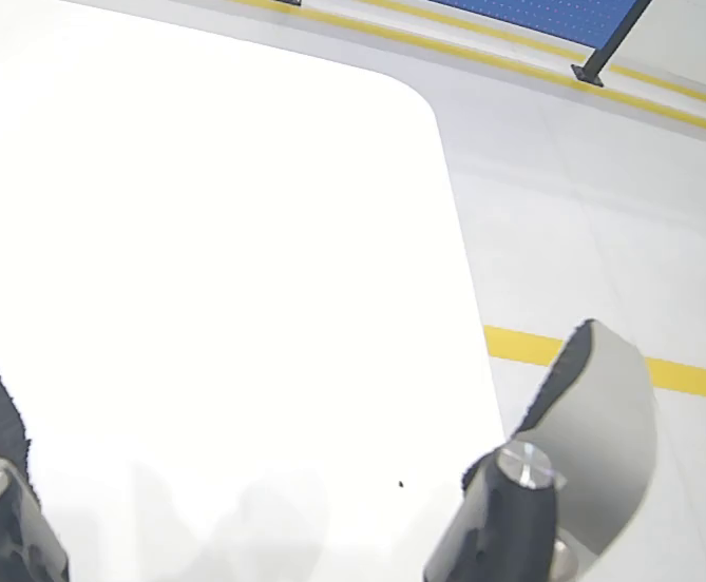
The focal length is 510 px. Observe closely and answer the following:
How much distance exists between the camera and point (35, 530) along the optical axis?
0.239ft

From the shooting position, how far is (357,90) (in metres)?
0.43

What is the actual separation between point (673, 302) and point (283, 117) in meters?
1.78

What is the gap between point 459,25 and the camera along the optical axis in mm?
2597

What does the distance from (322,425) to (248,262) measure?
0.334 ft

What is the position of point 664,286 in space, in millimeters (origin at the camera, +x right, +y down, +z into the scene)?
(1000, -12, 1824)

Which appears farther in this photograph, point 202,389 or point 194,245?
point 194,245

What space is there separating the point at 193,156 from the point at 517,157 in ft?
6.26

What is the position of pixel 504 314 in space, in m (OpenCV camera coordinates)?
(0.422, 0.068, 1.525)

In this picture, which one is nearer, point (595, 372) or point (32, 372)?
point (595, 372)

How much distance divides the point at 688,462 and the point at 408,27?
2.03 metres

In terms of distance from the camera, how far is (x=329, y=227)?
0.32 m

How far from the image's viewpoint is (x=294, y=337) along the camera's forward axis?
0.26 m

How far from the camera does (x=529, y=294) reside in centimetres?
160.7

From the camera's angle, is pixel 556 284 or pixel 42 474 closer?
pixel 42 474

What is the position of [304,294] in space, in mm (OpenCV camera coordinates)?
(-27, 2, 281)

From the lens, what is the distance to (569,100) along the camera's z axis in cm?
246.7

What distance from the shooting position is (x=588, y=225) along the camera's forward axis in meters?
1.91

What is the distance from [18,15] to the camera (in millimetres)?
354

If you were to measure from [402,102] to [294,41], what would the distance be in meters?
1.91

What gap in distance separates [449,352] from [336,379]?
0.230 feet

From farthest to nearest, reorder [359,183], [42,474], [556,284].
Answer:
[556,284] > [359,183] > [42,474]

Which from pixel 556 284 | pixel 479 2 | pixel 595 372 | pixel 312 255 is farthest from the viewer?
pixel 479 2
